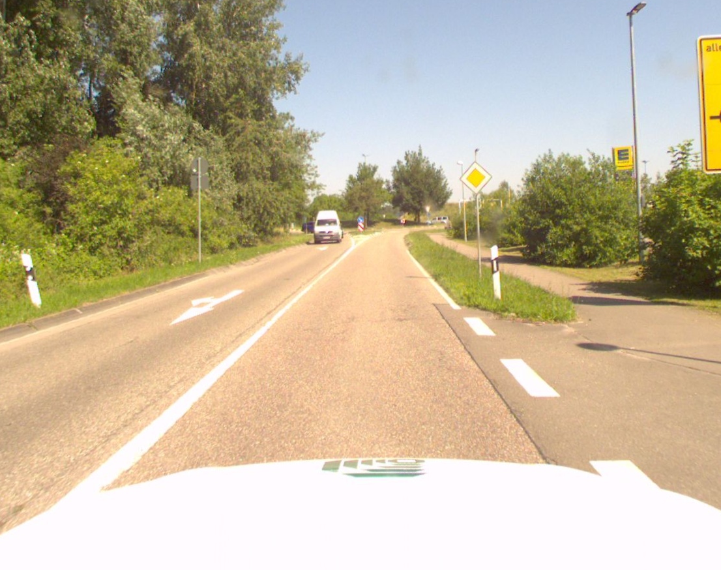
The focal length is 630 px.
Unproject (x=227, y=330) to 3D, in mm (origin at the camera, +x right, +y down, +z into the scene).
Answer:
(-1877, 615, 9029)

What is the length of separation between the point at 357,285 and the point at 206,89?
26635 mm

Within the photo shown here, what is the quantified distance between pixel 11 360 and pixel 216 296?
19.4ft

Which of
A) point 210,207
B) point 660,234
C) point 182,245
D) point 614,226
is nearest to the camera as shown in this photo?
point 660,234

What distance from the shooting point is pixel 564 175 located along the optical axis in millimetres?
23174

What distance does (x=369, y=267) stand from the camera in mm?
20399

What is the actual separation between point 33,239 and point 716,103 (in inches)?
862

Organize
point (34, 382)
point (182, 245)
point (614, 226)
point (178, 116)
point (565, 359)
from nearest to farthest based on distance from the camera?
point (34, 382) → point (565, 359) → point (614, 226) → point (182, 245) → point (178, 116)

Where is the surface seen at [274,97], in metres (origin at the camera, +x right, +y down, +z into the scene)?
(-5.82, -12.41, 41.24)

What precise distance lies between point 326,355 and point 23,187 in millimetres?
24585

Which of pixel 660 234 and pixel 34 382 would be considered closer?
pixel 34 382

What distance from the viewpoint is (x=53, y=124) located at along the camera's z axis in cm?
2795

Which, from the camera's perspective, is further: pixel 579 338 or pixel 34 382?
pixel 579 338

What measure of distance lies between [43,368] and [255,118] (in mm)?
36279

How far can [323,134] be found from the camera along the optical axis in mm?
44581

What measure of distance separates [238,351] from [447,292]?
20.9ft

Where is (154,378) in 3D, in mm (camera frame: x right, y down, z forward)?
(-2057, 897, 6443)

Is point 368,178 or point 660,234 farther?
point 368,178

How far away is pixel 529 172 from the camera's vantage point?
23.0 metres

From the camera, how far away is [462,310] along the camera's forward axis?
10559 mm

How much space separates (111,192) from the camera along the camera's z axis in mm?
20487

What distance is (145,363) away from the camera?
7126 mm

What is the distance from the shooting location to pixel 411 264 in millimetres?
21315
